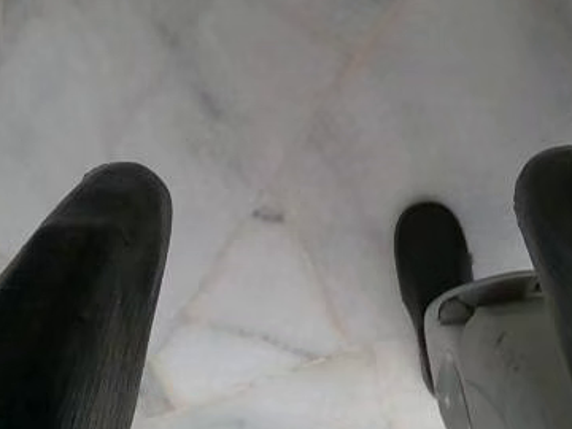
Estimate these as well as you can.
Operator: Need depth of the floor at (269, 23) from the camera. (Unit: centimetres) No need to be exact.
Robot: 64 cm
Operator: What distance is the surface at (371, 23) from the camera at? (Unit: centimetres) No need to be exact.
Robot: 63 cm
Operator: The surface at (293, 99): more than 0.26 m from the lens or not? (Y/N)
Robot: Y
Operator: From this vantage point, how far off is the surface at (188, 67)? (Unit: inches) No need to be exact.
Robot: 26 in
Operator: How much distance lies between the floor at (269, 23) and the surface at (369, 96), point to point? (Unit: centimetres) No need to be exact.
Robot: 13 cm
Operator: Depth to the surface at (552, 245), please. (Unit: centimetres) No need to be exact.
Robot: 9 cm
